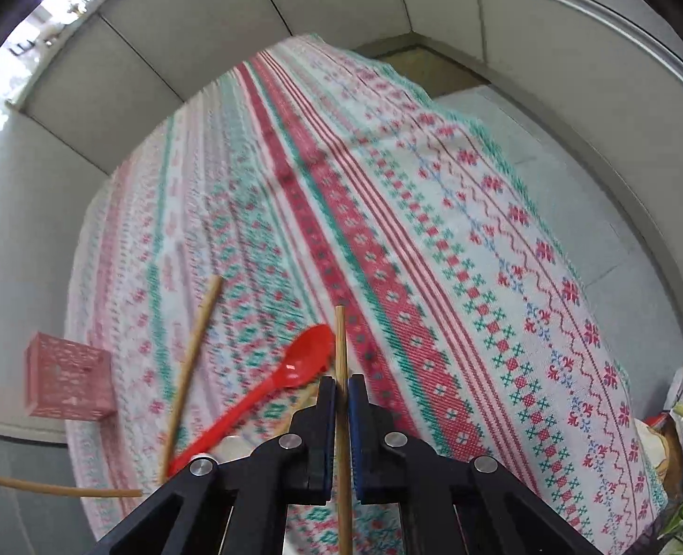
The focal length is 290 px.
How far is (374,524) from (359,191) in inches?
8.49

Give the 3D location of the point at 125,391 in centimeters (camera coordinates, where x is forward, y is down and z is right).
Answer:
(21.3, 10.7, -21.8)

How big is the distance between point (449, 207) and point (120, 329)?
334 millimetres

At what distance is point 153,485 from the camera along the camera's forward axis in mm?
168

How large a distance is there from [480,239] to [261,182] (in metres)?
0.189

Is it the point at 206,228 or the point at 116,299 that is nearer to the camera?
the point at 206,228

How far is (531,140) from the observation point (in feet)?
1.760

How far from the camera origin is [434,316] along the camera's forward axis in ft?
0.506

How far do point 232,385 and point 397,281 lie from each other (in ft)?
0.424

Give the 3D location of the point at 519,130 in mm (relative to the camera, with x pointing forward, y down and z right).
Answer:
(559, -386, 438)

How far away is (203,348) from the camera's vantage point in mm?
197

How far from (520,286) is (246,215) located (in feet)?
0.678

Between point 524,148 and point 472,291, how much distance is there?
61.3 centimetres

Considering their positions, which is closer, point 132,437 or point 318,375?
point 318,375

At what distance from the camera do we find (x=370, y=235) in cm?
18.5

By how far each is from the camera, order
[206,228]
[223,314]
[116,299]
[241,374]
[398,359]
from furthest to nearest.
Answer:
[116,299]
[206,228]
[223,314]
[241,374]
[398,359]

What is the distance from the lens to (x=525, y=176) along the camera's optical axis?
0.509 m

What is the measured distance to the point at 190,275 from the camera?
0.748ft

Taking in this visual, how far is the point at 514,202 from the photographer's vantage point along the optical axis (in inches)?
6.36

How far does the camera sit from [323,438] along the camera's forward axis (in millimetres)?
76

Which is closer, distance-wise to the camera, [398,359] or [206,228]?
[398,359]

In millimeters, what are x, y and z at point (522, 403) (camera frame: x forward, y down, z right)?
(121, 64, 97)

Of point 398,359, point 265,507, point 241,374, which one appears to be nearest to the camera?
point 265,507
